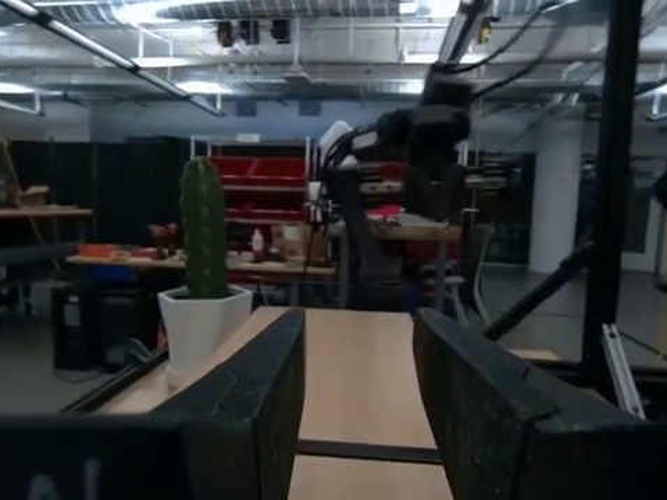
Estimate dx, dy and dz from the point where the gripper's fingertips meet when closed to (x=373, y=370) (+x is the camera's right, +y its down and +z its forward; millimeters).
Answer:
(26, 84, 279)

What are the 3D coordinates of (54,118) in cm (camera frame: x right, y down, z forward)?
(-297.3, -140.1, 472.6)

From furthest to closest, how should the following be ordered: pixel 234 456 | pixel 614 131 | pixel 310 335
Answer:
1. pixel 614 131
2. pixel 310 335
3. pixel 234 456

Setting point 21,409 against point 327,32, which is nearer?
point 21,409

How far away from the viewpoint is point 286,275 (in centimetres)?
307.2

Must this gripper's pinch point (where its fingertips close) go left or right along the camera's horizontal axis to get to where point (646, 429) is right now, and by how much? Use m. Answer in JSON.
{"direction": "right", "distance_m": 0.020}

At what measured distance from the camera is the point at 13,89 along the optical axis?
4.669 m

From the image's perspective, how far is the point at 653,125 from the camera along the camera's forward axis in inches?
172.39

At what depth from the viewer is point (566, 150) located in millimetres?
4480

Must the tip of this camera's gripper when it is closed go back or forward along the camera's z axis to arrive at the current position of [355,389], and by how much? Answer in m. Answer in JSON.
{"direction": "forward", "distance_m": 0.235}

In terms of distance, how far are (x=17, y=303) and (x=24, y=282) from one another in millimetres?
623

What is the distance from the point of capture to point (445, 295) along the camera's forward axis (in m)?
2.718

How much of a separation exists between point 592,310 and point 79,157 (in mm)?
4537

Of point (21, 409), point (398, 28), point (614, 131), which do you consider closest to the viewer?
point (614, 131)

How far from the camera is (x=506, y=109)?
4542 millimetres

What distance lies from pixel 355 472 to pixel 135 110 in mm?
5478

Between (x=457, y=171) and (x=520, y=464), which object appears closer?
(x=520, y=464)

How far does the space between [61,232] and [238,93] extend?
90.47 inches

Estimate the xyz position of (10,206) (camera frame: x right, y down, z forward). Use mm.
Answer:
(-2545, -345, 3475)

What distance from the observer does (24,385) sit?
2.623 meters

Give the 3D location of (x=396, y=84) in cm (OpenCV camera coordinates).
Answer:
(68.8, -181.3, 493.1)

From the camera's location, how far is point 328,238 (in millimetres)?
3091

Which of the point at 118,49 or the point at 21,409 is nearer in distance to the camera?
the point at 21,409

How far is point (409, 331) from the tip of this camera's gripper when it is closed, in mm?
423

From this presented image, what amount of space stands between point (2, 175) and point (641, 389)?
16.588 feet

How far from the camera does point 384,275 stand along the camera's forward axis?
0.753m

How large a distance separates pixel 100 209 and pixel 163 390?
13.071 ft
